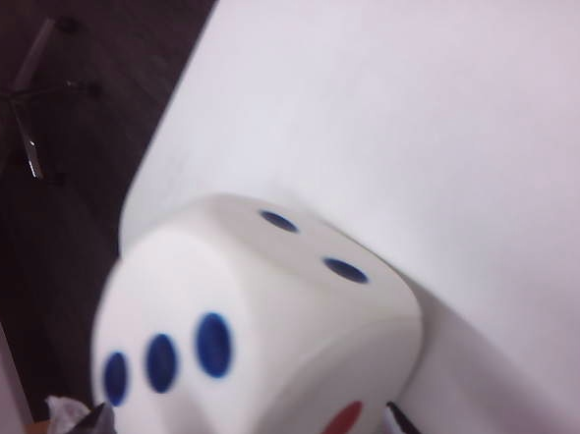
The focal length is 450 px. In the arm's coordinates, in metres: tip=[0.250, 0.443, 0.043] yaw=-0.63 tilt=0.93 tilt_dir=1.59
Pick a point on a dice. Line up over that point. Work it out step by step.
Dice: pixel (258, 338)
Going straight down, the gripper lands at: (259, 404)
Gap right in the picture ≈ -0.001 m
Gap up in the picture ≈ 0.014 m
Picture right, in the arm's axes = (cos(yaw), sin(yaw)) = (cos(-0.63), sin(-0.63)) = (0.808, -0.589)
Picture up, in the arm's axes = (-sin(yaw), cos(yaw)) = (0.589, 0.808)
Move = gap right × picture right + gap up × picture up = -0.001 × (0.808, -0.589) + 0.014 × (0.589, 0.808) = (0.007, 0.012) m
New position = tip + move = (0.250, 0.443) + (0.007, 0.012) = (0.257, 0.455) m
Length of the move = √(0.007² + 0.012²) = 0.014 m
Lined up before the move (within 0.02 m)? 0.014 < 0.02, so yes
